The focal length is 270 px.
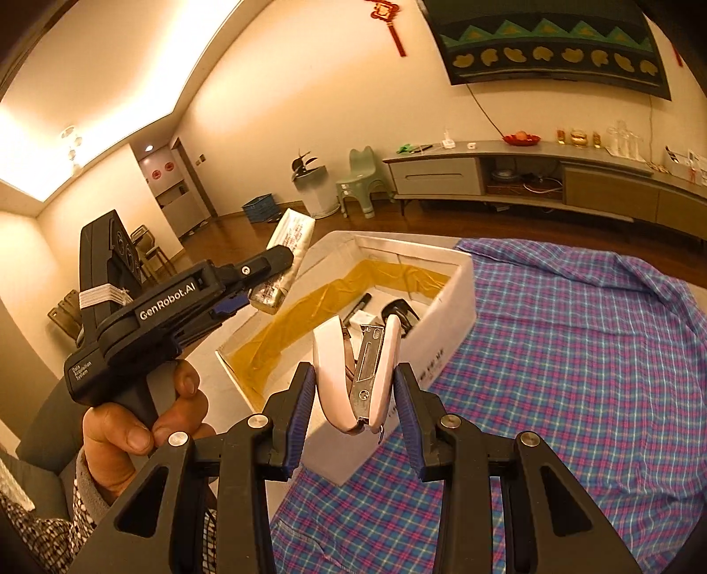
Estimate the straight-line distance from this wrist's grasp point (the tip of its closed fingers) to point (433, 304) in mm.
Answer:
166

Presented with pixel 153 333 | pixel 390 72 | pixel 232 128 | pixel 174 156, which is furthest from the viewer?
pixel 174 156

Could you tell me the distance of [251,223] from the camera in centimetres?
335.5

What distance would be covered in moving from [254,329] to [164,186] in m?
5.847

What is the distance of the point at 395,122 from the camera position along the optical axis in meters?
1.658

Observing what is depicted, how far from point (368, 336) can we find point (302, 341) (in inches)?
13.37

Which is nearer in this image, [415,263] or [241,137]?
[415,263]

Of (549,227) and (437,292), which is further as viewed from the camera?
(549,227)

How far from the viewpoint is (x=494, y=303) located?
0.389m

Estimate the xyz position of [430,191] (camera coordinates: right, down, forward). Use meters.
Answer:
(0.493, -0.686, 1.577)

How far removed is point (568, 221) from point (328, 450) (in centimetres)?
169.6

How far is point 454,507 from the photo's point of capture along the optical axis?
0.044 metres

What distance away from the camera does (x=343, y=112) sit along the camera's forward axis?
183.9 centimetres

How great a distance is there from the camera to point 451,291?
28.0 centimetres

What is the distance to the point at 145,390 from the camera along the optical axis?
122 millimetres

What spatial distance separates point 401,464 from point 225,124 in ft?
12.986

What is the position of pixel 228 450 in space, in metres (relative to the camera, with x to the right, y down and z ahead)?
(-0.035, 0.042, 0.062)

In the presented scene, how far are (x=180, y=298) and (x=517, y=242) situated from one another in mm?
528

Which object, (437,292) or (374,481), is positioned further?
(437,292)

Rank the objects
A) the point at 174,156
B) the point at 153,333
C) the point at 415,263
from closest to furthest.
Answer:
the point at 153,333 < the point at 415,263 < the point at 174,156

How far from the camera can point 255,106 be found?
2.298 m

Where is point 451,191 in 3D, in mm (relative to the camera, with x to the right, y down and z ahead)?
(599, -656, 1478)

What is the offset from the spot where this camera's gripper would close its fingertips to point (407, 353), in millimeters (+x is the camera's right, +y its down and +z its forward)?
(51, 14, 122)

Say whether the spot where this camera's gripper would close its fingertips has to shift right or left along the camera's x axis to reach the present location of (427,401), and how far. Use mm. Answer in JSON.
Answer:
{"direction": "right", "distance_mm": 25}

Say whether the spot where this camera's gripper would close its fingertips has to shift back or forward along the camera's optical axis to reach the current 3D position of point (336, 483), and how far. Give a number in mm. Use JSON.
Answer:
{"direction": "forward", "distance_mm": 122}

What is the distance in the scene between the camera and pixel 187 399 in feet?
0.463

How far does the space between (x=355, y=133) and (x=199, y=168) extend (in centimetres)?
364.3
